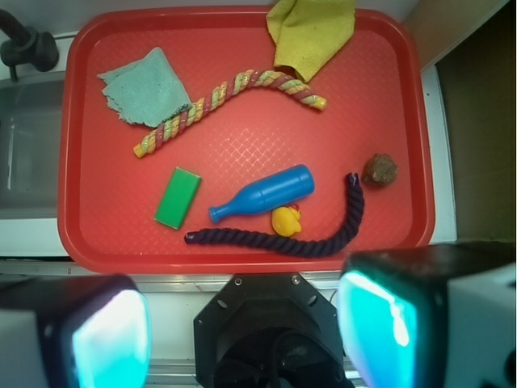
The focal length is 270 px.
the green block longest visible dimension: 6.3 centimetres
breadth of the yellow duck: 3.0 centimetres
the red tray observed depth: 28.7 centimetres
the green block width across: 3.0 centimetres
the teal cloth at pixel 147,87 distance to camera: 29.9 centimetres
the green block range from camera: 28.6 centimetres
point-to-point distance the blue bottle at pixel 263,194–the yellow duck at pixel 284,220: 3.6 centimetres
